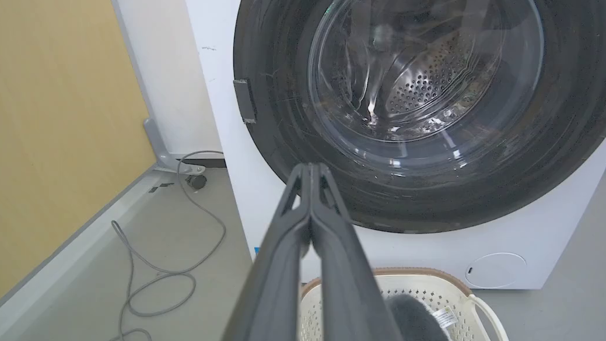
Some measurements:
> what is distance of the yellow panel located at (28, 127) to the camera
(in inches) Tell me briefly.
Somewhere near 26.6 inches.
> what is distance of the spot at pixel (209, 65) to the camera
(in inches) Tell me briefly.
Somewhere near 15.9 inches.
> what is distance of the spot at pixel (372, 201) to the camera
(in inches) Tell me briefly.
Somewhere near 17.8 inches.
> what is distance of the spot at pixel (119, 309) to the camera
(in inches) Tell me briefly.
Somewhere near 27.4 inches.
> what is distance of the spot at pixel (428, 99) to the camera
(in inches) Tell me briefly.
Somewhere near 17.0 inches.
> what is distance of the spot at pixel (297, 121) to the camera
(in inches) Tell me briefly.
Somewhere near 16.6 inches.
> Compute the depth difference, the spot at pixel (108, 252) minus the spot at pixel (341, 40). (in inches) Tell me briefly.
by 18.7 inches
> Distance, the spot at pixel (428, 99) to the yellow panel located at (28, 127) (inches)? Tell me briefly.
Around 34.8 inches.
